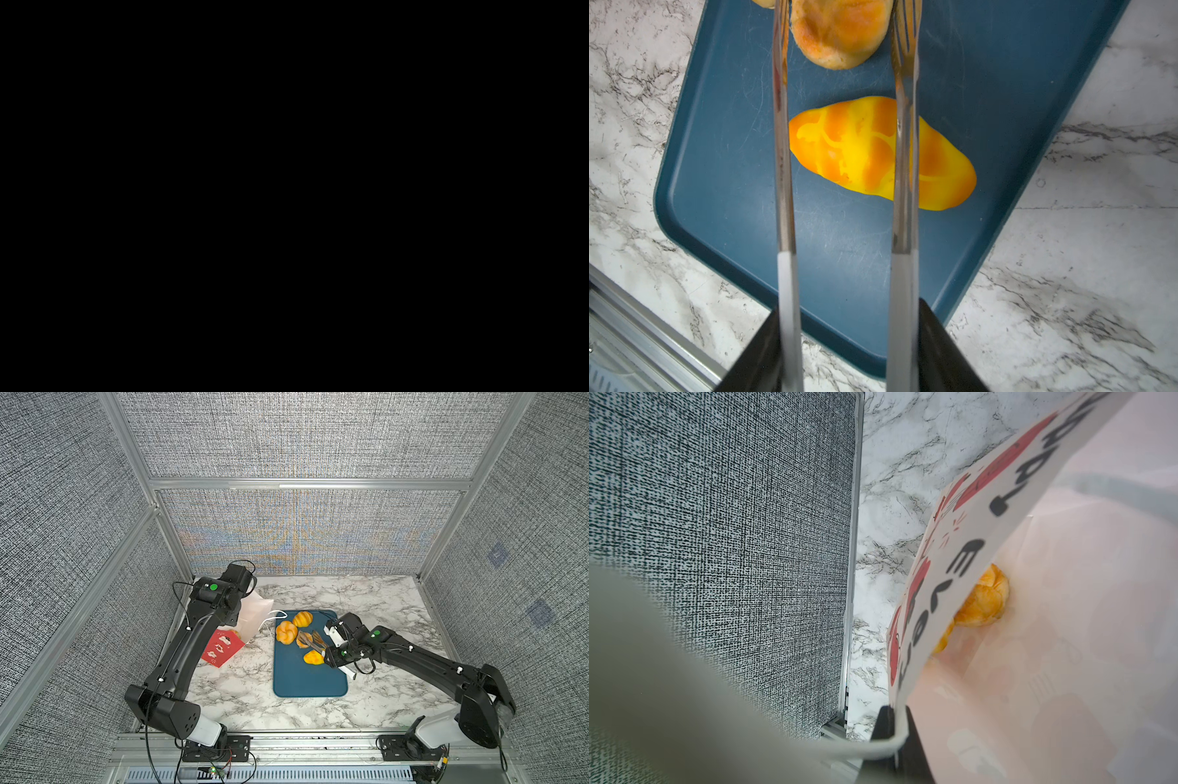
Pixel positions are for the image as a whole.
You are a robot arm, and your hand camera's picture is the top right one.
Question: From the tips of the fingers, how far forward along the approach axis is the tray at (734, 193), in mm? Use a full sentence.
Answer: The forward distance from the fingertips along the tool axis to the tray at (734, 193) is 128 millimetres.

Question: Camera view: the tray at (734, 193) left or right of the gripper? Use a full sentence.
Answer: In this image, the tray at (734, 193) sits on the gripper's left.

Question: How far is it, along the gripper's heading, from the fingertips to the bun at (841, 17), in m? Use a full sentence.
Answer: Moving straight along its axis, the tool tip reaches the level of the bun at (841, 17) after 0.110 metres.

